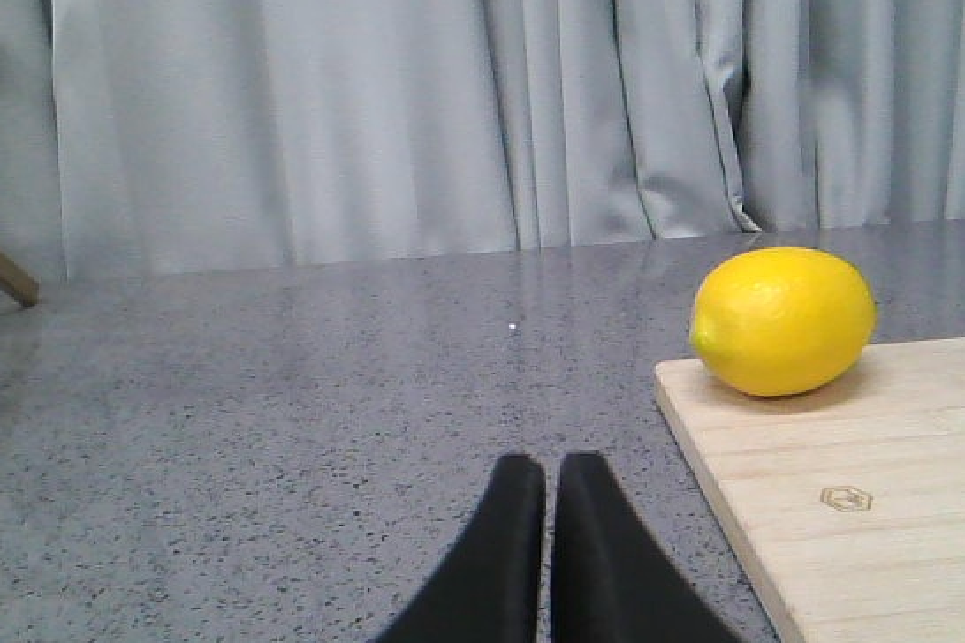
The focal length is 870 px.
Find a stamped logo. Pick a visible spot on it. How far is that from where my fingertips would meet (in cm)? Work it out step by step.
Where the fingertips would meet: at (549, 515), depth ≈ 11.6 cm
Stamped logo: at (847, 499), depth ≈ 30.3 cm
Ahead = object depth − fingertip depth = 30.3 − 11.6 = 18.7 cm
Right of the fingertips ≈ 10.2 cm
Down from the fingertips ≈ 4.7 cm
Straight-line distance = √(ahead² + right² + down²) = √(18.7² + 10.2² + 4.7²) = 21.8 cm
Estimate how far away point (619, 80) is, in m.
0.728
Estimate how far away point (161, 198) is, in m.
0.705
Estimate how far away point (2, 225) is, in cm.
70.2
